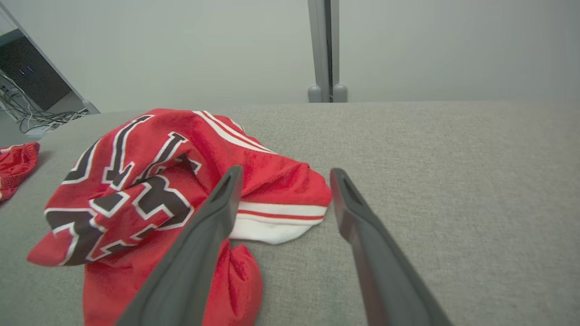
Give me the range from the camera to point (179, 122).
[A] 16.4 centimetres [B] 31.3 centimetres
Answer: [A] 16.4 centimetres
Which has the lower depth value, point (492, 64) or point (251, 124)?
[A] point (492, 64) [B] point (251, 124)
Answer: [B] point (251, 124)
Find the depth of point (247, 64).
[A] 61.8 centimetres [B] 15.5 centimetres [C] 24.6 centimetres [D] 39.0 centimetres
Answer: [A] 61.8 centimetres
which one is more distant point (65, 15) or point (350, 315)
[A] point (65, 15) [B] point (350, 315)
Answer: [A] point (65, 15)
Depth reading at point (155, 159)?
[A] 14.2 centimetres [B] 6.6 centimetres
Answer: [A] 14.2 centimetres
